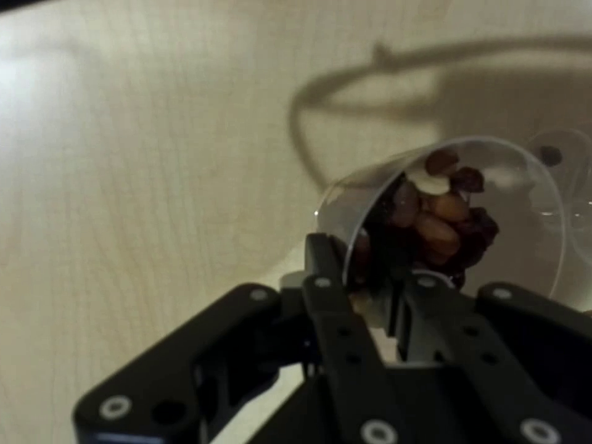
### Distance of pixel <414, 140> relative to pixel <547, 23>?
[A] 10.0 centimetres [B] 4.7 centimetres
A

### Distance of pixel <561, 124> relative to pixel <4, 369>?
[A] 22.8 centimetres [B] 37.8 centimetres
B

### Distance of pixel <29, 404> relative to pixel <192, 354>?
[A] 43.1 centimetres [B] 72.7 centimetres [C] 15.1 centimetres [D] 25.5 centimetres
D

